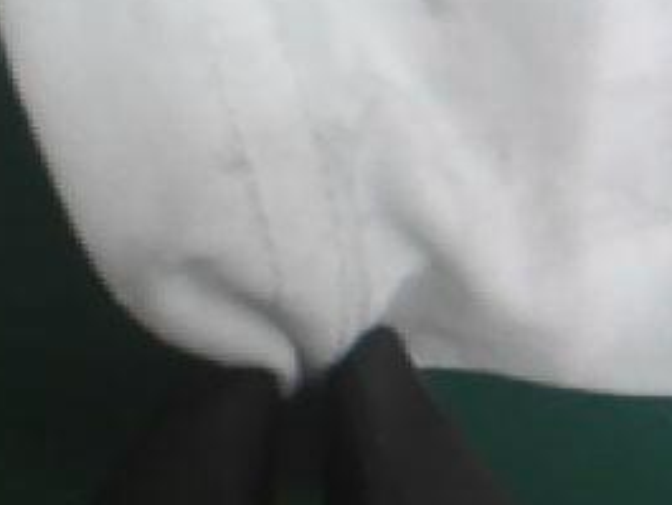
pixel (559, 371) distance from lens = 11.4cm.
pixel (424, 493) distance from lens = 9.1cm.
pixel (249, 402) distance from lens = 10.4cm.
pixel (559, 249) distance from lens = 11.0cm.
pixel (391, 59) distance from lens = 10.2cm.
